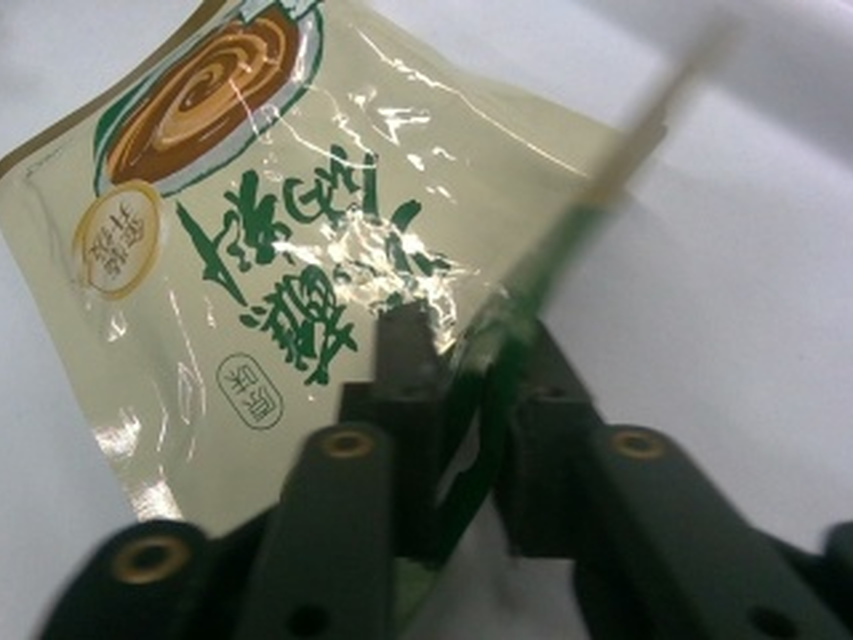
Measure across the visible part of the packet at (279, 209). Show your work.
True span ≈ 11.8 cm
Edge pixels: (74, 386), (446, 67)
Apparent span = √((446 − 74)² + (386 − 67)²) = 490 px
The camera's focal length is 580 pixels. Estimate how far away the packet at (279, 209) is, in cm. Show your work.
Distance = focal length × true span ÷ apparent span = 580 × 11.8 ÷ 490 = 14.0 cm
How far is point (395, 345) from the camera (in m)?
0.088
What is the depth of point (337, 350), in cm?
11.8
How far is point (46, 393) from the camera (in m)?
0.138
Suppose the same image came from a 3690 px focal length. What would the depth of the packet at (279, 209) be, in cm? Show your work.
Distance = focal length × true span ÷ apparent span = 3690 × 11.8 ÷ 490 = 88.9 cm
